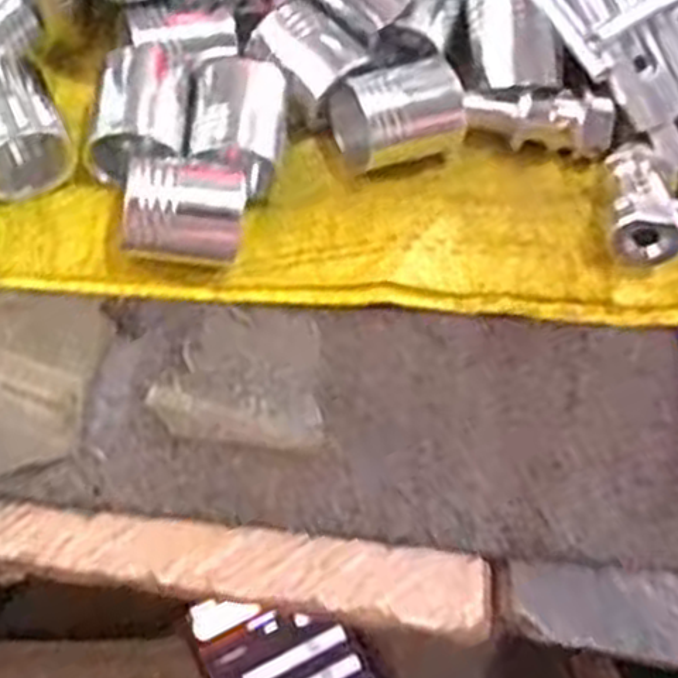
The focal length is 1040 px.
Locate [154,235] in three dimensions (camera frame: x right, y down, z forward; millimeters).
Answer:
(-50, -28, 276)

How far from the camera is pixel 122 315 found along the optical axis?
0.288 metres

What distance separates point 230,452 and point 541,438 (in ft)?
0.275

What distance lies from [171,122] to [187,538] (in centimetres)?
11.5

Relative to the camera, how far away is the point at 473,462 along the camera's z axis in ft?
0.948

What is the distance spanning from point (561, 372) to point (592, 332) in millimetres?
17

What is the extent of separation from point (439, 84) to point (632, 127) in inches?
2.47

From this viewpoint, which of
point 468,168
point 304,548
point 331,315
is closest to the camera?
point 304,548

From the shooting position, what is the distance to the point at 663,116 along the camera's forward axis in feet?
1.071

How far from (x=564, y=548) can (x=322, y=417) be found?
0.223 feet

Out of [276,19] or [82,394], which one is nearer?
[82,394]

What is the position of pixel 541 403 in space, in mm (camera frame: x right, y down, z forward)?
(54, 16, 300)

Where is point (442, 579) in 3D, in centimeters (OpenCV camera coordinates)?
(2.4, 5.8, 27.6)

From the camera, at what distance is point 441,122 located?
310 mm

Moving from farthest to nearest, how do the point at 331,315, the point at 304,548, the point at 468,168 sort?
the point at 468,168, the point at 331,315, the point at 304,548

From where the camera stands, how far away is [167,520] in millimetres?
268

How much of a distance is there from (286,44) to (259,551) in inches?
5.96

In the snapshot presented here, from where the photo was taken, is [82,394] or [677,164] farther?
[677,164]

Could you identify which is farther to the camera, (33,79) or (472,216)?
(472,216)

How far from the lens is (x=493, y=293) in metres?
0.311

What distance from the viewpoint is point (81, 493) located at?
0.867ft

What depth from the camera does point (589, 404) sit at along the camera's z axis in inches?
11.88

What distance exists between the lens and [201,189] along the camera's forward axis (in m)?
0.277
